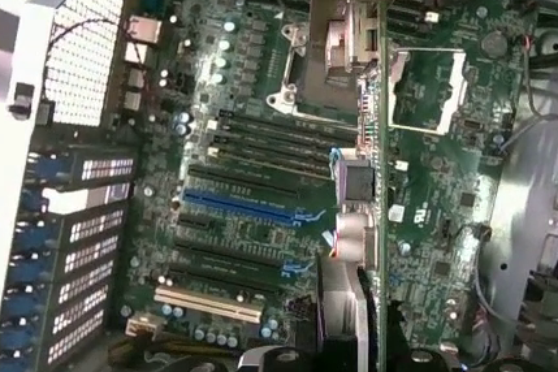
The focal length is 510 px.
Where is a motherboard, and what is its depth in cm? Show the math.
Pixel: (245, 126)
Edge pixels: (132, 124), (493, 194)
Span in the image = √((493 − 132)² + (194 − 124)²) = 368 px
True span ≈ 29.2 cm
Distance = focal length × true span / span in the image = 510 × 29.2 / 368 = 40.5 cm
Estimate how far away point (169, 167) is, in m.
0.411
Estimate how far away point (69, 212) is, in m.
0.311
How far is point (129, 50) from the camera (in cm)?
37.9
